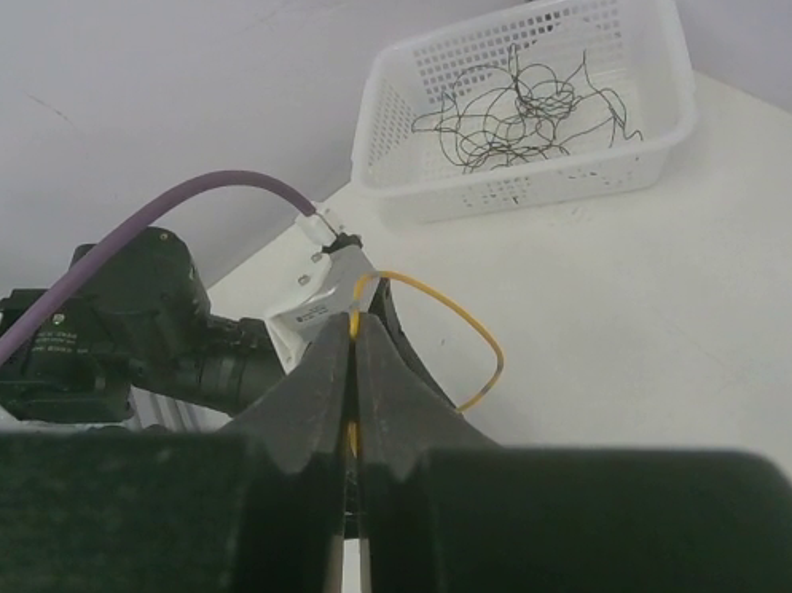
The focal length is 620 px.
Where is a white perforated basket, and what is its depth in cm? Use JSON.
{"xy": [620, 24], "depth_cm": 74.6}
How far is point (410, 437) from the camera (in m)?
0.076
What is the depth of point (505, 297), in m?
0.663
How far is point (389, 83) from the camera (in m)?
0.824
